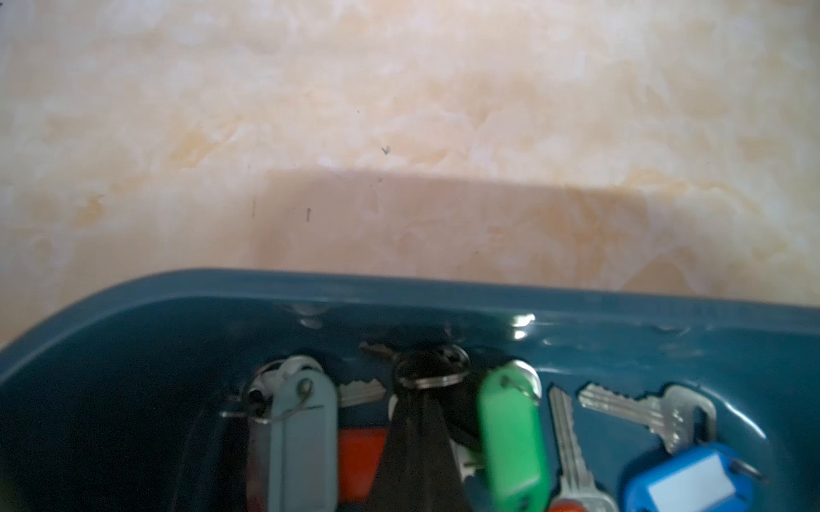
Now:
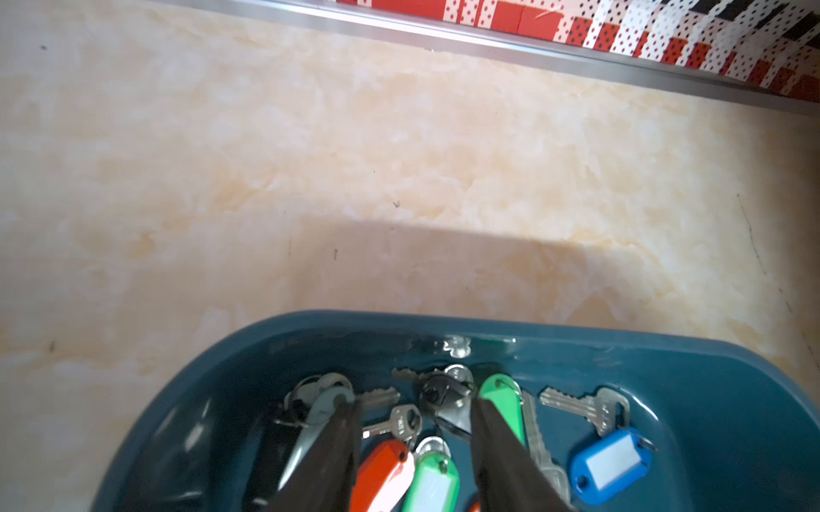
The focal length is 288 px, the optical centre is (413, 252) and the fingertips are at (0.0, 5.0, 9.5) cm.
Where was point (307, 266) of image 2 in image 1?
[274, 230]
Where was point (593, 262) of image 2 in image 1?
[659, 213]
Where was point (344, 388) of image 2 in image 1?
[311, 375]
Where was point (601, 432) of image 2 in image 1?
[671, 448]
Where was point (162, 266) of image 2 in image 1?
[109, 234]
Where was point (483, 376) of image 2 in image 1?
[492, 365]
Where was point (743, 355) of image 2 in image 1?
out of view
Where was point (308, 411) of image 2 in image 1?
[269, 405]
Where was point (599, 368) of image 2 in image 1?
[669, 358]
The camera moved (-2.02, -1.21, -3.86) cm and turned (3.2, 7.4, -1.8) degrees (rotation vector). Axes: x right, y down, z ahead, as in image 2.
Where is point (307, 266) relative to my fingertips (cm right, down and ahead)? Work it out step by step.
In image 1: (274, 230)
Lens distortion: small
With the camera's turn undone = (274, 230) rotated by (-3.2, -7.4, 1.8) degrees = (226, 240)
Parallax in x = 226 − 307 = -81 px
Pixels from centre = 226 − 413 = -187 px
Depth = (focal length × move right − pixels from centre × move ahead) / parallax = (288 × (-2.02) − (-187) × (-3.86)) / (-81) = (-581.76 − 721.82) / (-81) = -1303.58 / (-81) = 16.1 cm
Right of the camera = (x − centre x) × depth / focal length = (307 − 413) × 16.1 / 288 = -5.9 cm
Down from the camera = (y − centre y) × depth / focal length = (266 − 252) × 16.1 / 288 = 0.8 cm
Offset = (right, down, depth) − fingertips = (-5.9, 0.8, 16.1) − (0.0, 5.0, 9.5) = (-5.9, -4.2, 6.6) cm
Between the fingers? no
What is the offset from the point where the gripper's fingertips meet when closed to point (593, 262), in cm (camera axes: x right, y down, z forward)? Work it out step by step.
In image 1: (659, 213)
Lens distortion: small, but non-square pixels can throw off triangulation
Estimated depth ≈ 19.3 cm
Right of the camera = (x − centre x) × depth / focal length = (593 − 413) × 19.3 / 288 = 12.1 cm
Down from the camera = (y − centre y) × depth / focal length = (262 − 252) × 19.3 / 288 = 0.7 cm
Offset = (right, down, depth) − fingertips = (12.1, 0.7, 19.3) − (0.0, 5.0, 9.5) = (12.1, -4.3, 9.8) cm
Between the fingers? no
